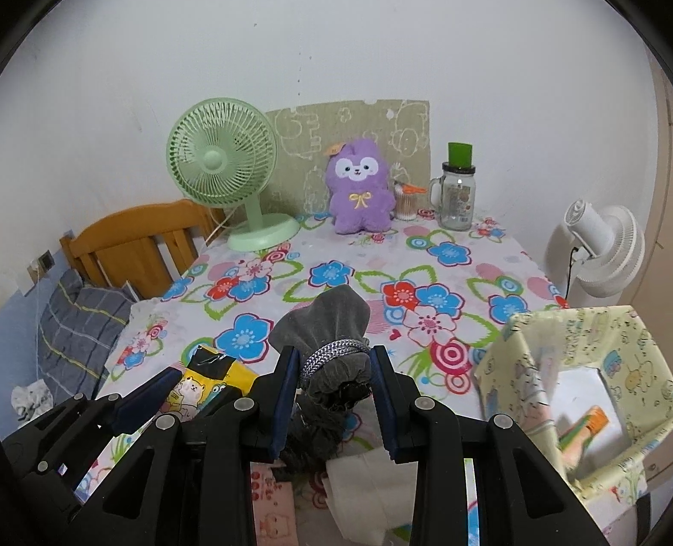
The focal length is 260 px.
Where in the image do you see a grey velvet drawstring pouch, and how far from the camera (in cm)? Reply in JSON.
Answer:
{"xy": [325, 323], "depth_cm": 12.5}

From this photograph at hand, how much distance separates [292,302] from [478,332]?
25.9cm

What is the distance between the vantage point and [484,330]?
0.954ft

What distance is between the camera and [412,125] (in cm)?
54.3

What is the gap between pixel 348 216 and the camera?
1.747 feet

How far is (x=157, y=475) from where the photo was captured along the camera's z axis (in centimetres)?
3.9

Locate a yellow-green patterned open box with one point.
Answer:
(593,388)

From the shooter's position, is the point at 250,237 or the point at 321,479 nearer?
the point at 321,479

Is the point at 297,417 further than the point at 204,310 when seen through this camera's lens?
No

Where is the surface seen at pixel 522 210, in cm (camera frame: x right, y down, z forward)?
(53.9, -18.9, 61.3)

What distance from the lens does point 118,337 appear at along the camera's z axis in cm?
62.4

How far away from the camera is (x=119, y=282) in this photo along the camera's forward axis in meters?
0.816

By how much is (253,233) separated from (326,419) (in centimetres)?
46.5

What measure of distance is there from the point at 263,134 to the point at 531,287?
514 millimetres

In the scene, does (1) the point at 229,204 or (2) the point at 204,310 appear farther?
(1) the point at 229,204

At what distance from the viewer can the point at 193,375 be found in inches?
5.03

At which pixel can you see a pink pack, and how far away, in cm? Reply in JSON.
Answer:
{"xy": [271, 508], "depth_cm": 14.1}

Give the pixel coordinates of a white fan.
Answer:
(601,246)

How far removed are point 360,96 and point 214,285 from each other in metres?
0.520

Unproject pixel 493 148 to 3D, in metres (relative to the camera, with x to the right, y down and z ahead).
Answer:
(0.403, -0.326, 0.539)

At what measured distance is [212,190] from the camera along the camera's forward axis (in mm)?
429
